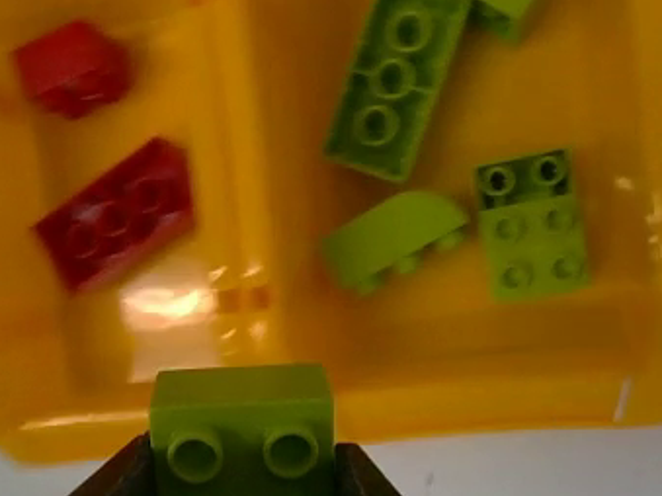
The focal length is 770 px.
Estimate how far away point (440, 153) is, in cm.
27.3
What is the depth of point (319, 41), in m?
0.276
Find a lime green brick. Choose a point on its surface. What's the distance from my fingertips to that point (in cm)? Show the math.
Where the fingertips would meet: pixel (247, 458), depth: about 14.9 cm
Lime green brick: pixel (241, 434), depth: about 13.2 cm
Ahead = object depth - fingertip depth = 13.2 - 14.9 = -1.7 cm
Right of the fingertips: about -0.1 cm
Down from the fingertips: about -0.6 cm
Straight-line distance = sqrt(ahead^2 + right^2 + down^2) = sqrt((-1.7)^2 + (-0.1)^2 + (-0.6)^2) = 1.8 cm
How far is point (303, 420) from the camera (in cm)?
13.2
